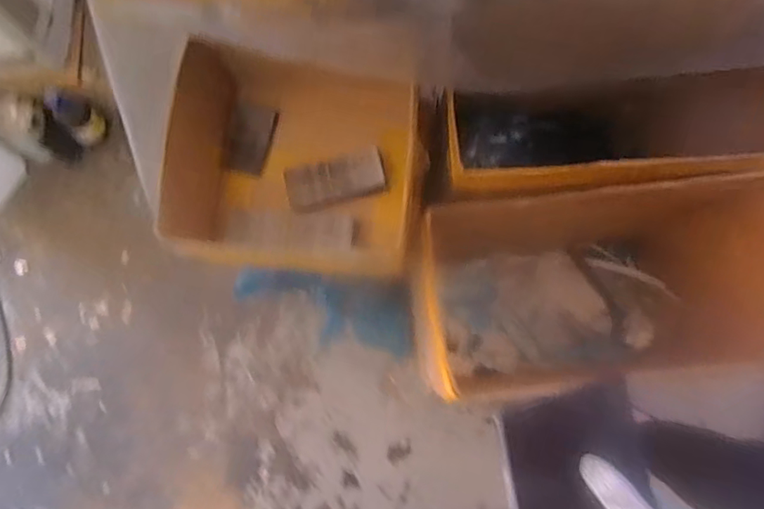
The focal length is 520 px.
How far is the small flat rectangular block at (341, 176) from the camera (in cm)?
84.8
